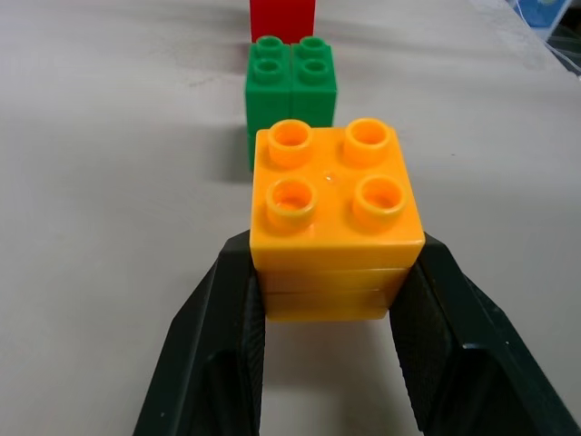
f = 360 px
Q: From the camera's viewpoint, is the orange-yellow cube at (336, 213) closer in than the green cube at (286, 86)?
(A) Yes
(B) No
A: (A) Yes
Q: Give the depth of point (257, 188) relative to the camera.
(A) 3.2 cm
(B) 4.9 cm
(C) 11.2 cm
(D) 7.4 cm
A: (D) 7.4 cm
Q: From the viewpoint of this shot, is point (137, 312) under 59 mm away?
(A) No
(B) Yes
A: (A) No
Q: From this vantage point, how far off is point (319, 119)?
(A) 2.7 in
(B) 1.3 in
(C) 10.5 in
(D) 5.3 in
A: (D) 5.3 in
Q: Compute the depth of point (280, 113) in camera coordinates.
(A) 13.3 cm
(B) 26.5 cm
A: (A) 13.3 cm
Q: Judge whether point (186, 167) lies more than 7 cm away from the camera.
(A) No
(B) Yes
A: (B) Yes
